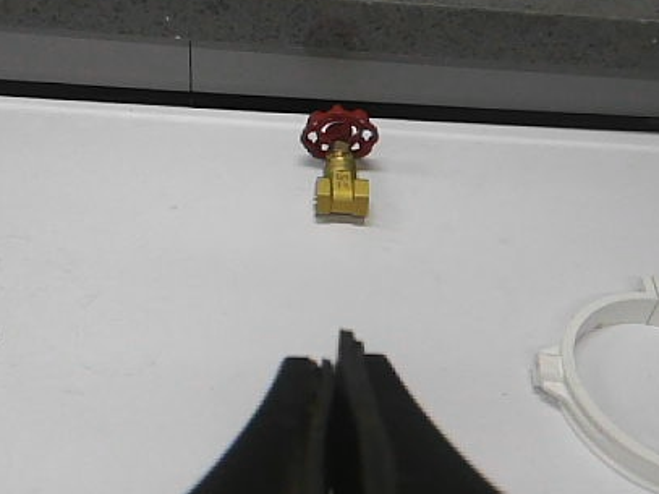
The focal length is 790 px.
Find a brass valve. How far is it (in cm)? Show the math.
Location: (339, 135)
Endpoints: (334, 214), (342, 107)
Apparent span = √((342 − 334)² + (214 − 107)²) = 107 px
Actual span ≈ 7.3 cm
Distance from the camera = focal length × actual span / apparent span = 790 × 7.3 / 107 = 53.9 cm
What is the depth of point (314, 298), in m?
0.457
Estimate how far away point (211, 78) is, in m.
0.588
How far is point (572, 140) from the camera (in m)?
0.604
